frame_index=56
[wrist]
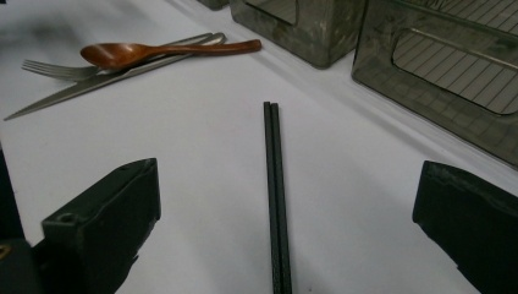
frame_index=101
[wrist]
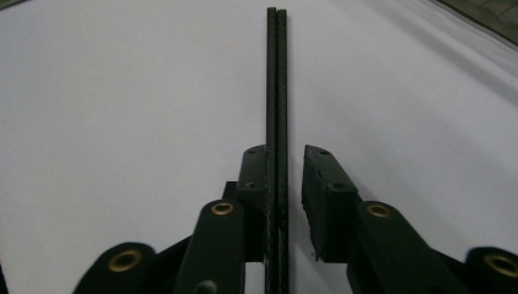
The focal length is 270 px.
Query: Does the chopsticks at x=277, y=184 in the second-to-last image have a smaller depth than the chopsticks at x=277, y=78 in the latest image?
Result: no
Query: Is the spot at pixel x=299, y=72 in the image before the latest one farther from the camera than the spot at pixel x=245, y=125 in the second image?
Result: yes
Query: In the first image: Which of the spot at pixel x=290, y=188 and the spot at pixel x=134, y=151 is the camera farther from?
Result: the spot at pixel x=134, y=151
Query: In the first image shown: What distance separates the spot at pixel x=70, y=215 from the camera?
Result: ~6cm
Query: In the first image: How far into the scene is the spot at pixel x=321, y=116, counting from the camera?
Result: ~22cm
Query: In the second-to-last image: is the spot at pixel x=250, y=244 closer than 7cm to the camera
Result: no
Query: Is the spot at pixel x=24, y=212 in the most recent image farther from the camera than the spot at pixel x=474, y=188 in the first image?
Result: yes
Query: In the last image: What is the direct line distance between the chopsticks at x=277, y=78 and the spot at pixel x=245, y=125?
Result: ~3cm
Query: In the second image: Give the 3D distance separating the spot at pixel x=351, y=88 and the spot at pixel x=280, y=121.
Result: ~4cm
